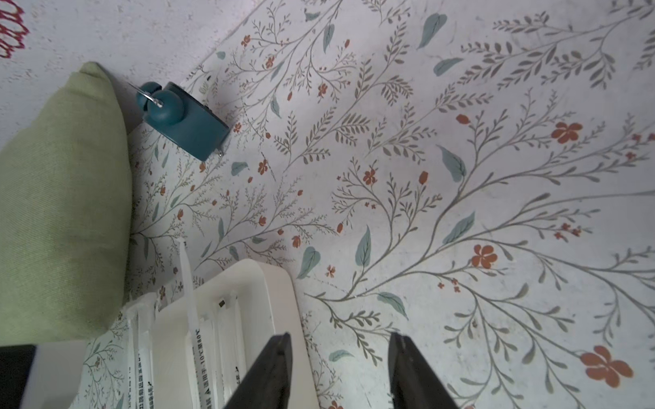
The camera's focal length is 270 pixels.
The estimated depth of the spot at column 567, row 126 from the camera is 6.6 in.
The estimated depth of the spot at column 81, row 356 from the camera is 5.9 in.
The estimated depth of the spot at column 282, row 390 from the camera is 3.4 in.
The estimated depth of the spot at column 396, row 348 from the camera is 3.6 in.
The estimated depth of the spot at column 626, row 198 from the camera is 5.8 in.
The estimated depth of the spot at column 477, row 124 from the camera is 7.8 in.
